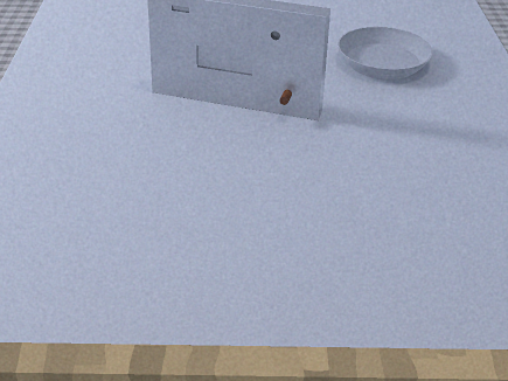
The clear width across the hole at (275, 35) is 11 millimeters.
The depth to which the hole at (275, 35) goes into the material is 8 millimeters.
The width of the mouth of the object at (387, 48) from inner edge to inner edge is 119 millimeters.
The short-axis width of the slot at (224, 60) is 28 millimeters.
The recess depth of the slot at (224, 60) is 4 millimeters.
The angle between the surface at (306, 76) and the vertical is 0 deg.
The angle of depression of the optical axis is 37 deg.
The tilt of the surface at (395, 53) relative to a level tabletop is 1 deg.
